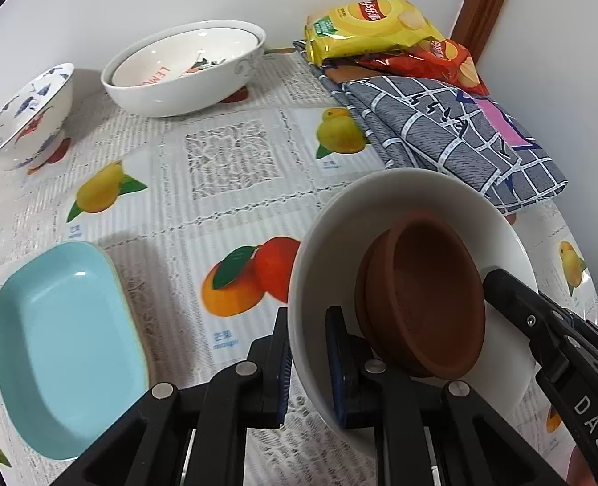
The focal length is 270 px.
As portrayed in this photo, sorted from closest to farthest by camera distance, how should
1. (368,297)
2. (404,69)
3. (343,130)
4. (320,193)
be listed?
(368,297) < (320,193) < (343,130) < (404,69)

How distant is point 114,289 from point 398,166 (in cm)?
24.1

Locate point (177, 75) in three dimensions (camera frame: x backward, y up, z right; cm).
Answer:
(-28.8, 22.1, -16.2)

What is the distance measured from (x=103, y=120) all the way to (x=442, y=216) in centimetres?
38.7

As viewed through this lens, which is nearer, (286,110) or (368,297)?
(368,297)

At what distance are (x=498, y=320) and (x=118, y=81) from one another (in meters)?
0.404

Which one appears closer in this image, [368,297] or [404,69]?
[368,297]

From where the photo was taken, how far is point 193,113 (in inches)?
10.50

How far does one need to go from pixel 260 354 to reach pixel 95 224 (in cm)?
20.9

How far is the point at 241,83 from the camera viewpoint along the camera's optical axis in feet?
0.809

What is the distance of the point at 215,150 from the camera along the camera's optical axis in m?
0.239

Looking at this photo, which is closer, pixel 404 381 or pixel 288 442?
pixel 404 381

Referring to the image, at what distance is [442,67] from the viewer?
29.2 cm

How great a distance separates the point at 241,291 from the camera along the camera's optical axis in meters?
0.184

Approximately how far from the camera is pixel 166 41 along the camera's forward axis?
0.267m

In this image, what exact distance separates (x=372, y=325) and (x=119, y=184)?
241mm

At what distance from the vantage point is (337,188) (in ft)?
0.755

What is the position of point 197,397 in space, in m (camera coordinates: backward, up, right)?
(-0.067, -0.045, -0.030)

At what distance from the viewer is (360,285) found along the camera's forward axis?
0.100 metres

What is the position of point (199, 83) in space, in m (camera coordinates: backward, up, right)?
(-0.206, 0.145, -0.092)

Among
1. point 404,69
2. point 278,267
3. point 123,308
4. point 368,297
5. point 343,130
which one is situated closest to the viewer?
point 368,297

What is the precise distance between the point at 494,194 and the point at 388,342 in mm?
234

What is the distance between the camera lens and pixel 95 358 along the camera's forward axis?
5.51 inches
